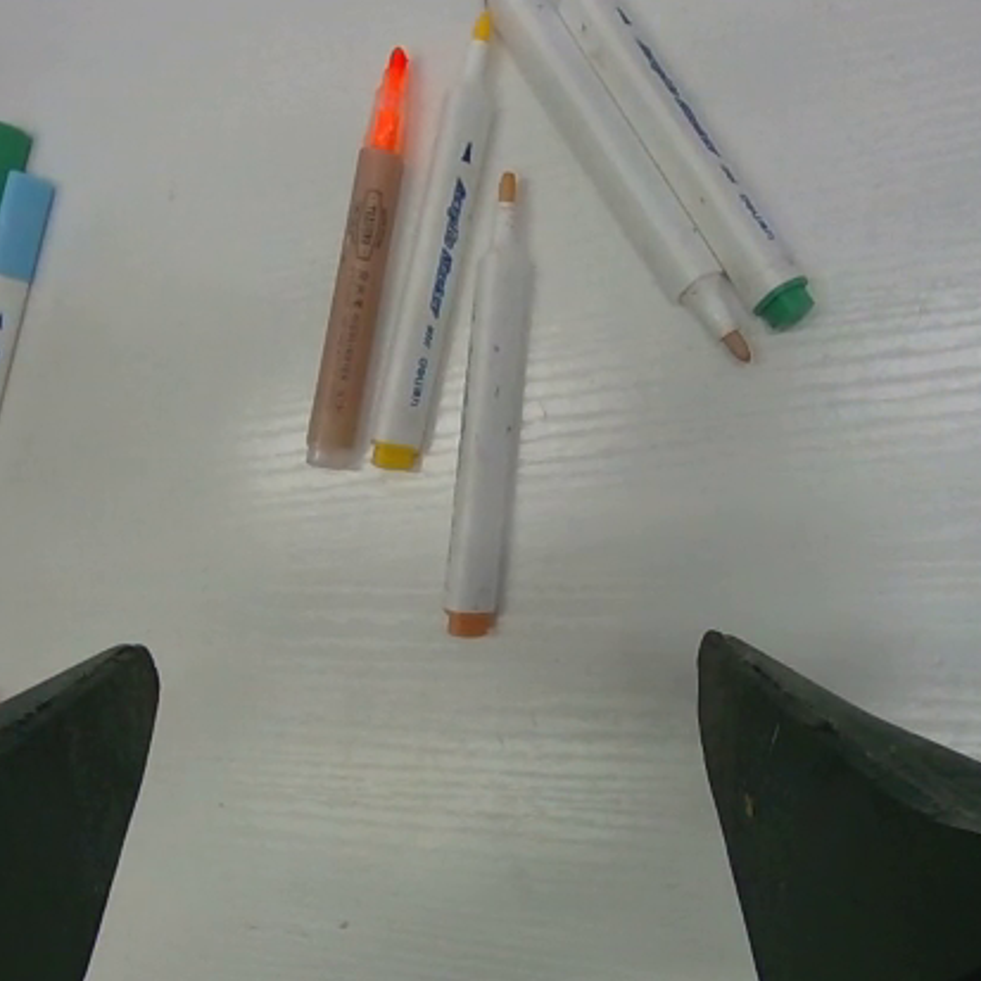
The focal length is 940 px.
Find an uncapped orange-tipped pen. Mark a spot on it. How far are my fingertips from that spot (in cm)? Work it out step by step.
Where the fingertips would meet: at (422, 662), depth ≈ 14.9 cm
Uncapped orange-tipped pen: at (488, 416), depth ≈ 22.7 cm
Ahead = object depth - fingertip depth = 22.7 - 14.9 = 7.8 cm
Right of the fingertips ≈ 1.3 cm
Down from the fingertips ≈ -4.9 cm
Total distance = √(ahead² + right² + down²) = √(7.8² + 1.3² + (-4.9)²) = 9.3 cm
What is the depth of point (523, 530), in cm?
23.3
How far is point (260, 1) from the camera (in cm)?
25.0
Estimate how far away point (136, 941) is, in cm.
28.3
